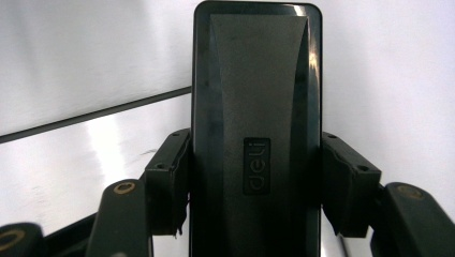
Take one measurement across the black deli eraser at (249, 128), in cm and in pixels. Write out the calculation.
Physical span: about 4.4 cm
Opposite edges: (191, 128), (320, 130)
Span in pixels = sqrt((320 - 191)^2 + (130 - 128)^2) = 129 px
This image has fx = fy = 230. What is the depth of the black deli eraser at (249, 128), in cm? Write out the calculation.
Distance = focal length * physical span / span in pixels = 230 * 4.4 / 129 = 7.8 cm
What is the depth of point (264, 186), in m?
0.077
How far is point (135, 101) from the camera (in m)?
0.116
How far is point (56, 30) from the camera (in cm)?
11.4
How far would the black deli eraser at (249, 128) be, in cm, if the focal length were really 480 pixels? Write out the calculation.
Distance = focal length * physical span / span in pixels = 480 * 4.4 / 129 = 16.4 cm
